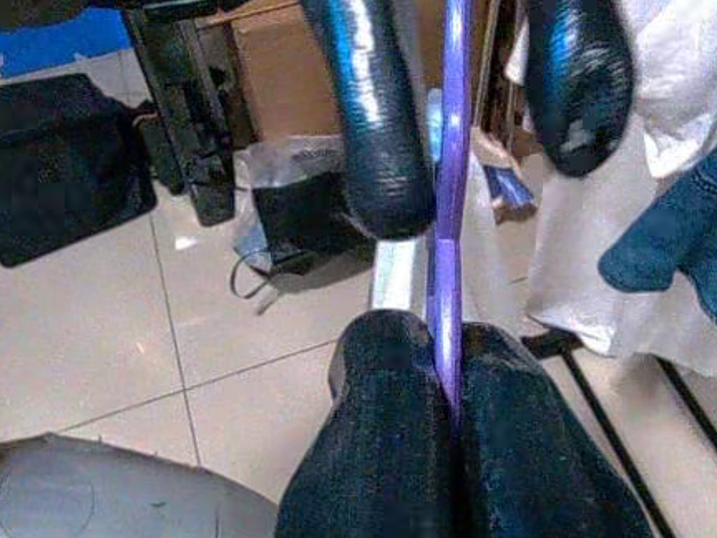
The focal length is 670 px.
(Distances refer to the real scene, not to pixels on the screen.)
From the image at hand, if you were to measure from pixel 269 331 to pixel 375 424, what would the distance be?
1.044 metres

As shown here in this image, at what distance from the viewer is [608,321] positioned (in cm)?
90.4

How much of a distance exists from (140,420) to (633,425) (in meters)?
0.715

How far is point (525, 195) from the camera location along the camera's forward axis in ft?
3.718

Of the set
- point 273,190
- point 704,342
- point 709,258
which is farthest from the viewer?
point 273,190

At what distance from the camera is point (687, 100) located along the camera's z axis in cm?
53.7

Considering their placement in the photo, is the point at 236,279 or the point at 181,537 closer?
the point at 181,537

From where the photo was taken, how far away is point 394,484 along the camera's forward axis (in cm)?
6.2

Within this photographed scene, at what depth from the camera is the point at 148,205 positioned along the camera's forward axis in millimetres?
1361

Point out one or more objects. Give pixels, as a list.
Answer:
- purple wire (450, 141)

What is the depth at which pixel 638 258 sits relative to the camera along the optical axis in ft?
1.853

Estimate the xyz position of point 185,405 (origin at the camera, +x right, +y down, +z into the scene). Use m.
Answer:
(-0.264, 0.208, 1.027)

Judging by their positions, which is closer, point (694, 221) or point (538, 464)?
point (538, 464)

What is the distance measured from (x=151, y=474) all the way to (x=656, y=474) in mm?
711

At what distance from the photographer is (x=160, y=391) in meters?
1.050

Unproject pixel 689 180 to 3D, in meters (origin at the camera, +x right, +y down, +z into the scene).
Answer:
(0.260, -0.070, 0.519)

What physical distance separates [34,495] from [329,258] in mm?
833

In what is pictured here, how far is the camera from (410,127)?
0.098 m
